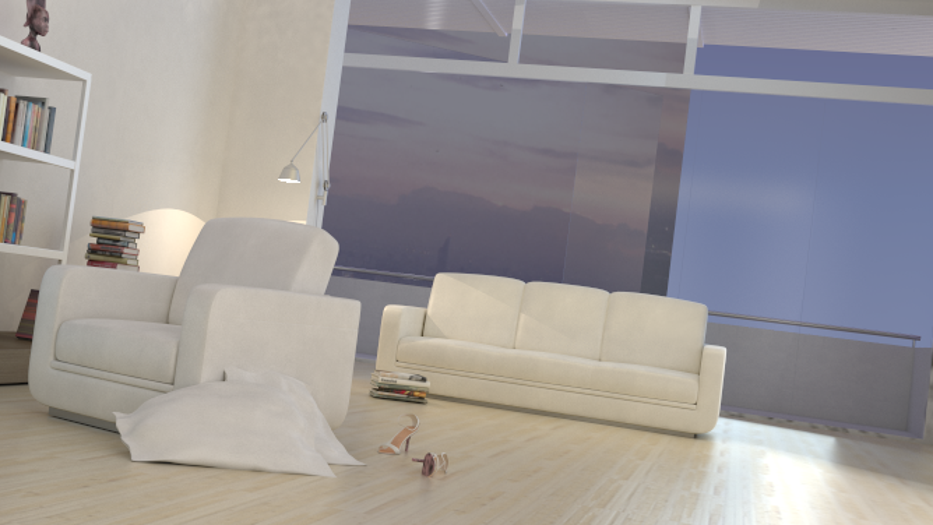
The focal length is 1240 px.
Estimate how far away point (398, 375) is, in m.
7.574
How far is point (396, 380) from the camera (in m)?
7.566
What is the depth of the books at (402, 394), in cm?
758.2
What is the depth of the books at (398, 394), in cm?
758.1
